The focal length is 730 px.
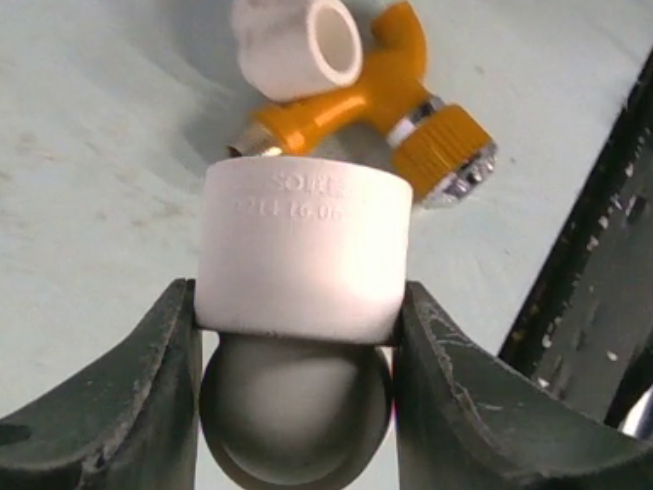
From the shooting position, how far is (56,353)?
0.246m

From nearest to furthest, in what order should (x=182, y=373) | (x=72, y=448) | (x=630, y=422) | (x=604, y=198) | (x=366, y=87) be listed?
(x=72, y=448), (x=182, y=373), (x=366, y=87), (x=630, y=422), (x=604, y=198)

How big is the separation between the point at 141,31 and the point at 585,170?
21.0cm

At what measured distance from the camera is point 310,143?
277 millimetres

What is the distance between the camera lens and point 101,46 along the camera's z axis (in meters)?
0.276

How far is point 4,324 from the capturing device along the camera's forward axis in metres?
0.243

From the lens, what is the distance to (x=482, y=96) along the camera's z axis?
1.094 feet

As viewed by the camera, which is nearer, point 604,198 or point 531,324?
point 531,324

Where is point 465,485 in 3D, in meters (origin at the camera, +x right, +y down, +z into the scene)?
(0.014, 0.024, 0.073)

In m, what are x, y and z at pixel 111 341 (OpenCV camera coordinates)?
(-0.074, 0.033, 0.254)

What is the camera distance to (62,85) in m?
0.268

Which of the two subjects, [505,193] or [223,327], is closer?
[223,327]

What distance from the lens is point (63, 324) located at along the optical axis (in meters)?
0.250

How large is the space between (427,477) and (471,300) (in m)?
0.215

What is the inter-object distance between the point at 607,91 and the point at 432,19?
0.098 m

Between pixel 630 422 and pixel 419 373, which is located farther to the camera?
pixel 630 422

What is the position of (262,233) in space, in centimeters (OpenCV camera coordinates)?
(-1.0, -0.2, 11.4)

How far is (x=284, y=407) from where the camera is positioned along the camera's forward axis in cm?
11.6

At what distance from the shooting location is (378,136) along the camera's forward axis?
1.005 ft

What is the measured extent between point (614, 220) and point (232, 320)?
0.268 meters

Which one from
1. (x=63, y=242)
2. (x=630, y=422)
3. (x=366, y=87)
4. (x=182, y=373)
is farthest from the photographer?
(x=630, y=422)

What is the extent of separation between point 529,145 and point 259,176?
247 millimetres

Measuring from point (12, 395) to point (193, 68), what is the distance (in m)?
0.138
